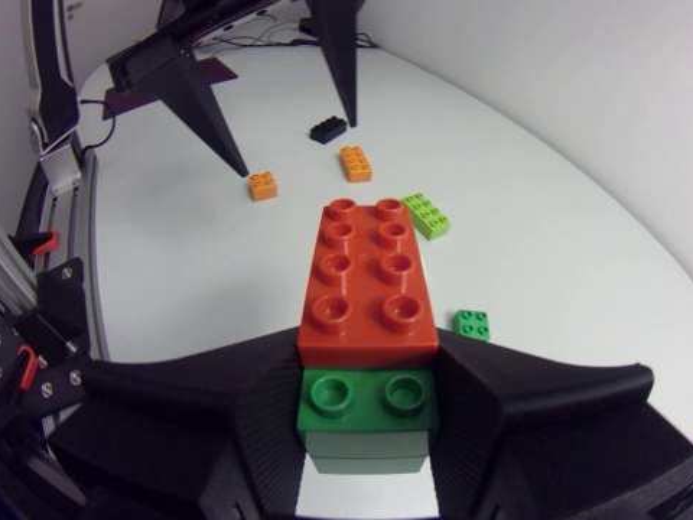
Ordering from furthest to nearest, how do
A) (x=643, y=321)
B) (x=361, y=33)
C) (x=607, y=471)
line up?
(x=361, y=33) > (x=643, y=321) > (x=607, y=471)

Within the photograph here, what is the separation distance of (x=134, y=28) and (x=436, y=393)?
2.295m

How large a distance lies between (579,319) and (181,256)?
47.8 cm

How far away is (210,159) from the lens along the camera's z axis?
0.457 meters

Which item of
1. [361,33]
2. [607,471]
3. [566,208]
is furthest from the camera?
[361,33]

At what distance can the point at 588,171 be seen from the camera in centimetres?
57.4

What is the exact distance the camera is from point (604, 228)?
0.450 metres

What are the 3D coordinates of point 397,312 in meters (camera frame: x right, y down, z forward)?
(0.012, 0.012, 0.075)

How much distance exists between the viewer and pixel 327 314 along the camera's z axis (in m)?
0.076

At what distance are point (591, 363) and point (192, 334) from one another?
0.427m

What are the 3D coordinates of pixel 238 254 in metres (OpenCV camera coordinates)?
(-0.118, -0.005, 0.348)

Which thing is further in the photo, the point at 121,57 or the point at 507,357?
the point at 121,57

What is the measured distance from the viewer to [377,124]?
1.858 feet

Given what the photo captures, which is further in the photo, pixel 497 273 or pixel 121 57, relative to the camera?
pixel 497 273

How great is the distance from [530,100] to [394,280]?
78.9 cm

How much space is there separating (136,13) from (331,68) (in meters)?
2.178

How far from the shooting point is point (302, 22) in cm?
103.2

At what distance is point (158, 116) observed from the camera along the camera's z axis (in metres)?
0.544

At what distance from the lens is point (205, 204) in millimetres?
393

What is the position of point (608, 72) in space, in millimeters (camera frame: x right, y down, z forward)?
(527, -378, 425)

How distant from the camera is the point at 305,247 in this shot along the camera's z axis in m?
0.363
